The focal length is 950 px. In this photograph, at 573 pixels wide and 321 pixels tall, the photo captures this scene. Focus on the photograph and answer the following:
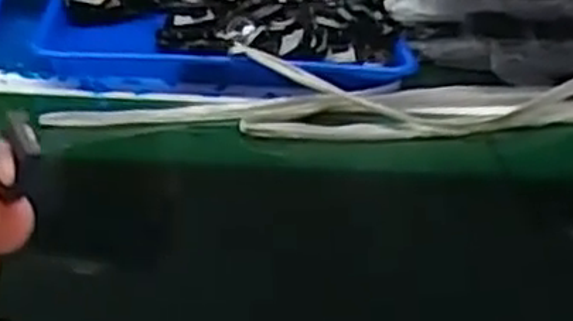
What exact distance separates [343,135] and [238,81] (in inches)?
4.08

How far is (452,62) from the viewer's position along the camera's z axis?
0.858m

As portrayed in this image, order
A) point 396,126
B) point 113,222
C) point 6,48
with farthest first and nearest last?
point 113,222, point 6,48, point 396,126

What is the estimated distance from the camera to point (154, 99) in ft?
2.455

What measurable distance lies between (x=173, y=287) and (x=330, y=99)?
1.407 ft

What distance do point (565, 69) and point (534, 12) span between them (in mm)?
58

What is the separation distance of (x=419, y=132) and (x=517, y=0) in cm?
16.0

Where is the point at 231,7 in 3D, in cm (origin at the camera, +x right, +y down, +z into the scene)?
(-4.9, -13.7, 84.5)

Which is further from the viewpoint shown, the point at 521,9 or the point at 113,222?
the point at 113,222

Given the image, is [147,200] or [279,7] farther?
[147,200]

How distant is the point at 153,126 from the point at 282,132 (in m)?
0.101

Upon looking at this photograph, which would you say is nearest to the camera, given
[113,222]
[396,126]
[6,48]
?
[396,126]

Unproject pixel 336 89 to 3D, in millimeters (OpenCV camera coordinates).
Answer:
(40, -57, 764)

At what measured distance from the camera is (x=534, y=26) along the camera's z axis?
84.3cm

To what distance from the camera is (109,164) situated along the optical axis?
105.7 centimetres

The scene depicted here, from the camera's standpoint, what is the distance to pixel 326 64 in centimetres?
78.3

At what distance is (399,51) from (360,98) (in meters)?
0.097

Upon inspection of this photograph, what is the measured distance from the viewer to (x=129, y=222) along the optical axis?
1.079m

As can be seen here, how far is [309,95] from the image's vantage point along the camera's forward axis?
768mm

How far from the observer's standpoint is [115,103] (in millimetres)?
741

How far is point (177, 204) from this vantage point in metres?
1.096

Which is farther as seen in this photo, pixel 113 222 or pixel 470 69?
pixel 113 222

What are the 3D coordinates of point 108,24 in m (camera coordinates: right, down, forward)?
(-0.171, -0.130, 0.899)
